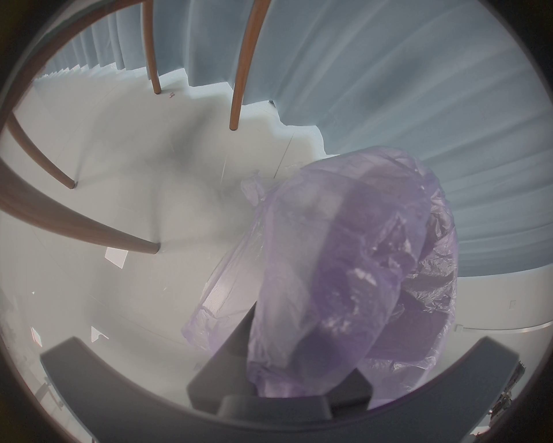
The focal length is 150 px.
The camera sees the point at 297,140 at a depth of 53.4 centimetres.
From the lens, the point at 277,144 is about 49.7 centimetres away.
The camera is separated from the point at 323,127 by 50.9 centimetres.
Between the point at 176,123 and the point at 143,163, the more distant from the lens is the point at 176,123.
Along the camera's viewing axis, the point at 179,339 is 28.7 centimetres out.
